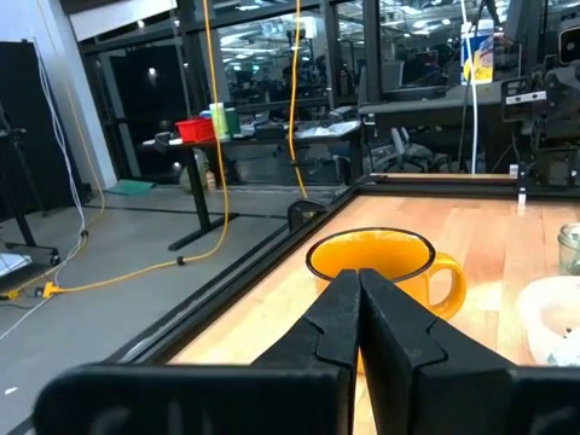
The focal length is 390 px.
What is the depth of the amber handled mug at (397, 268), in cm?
35.8
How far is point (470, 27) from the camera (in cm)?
103.0
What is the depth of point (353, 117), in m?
2.490
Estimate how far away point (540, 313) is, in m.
0.333
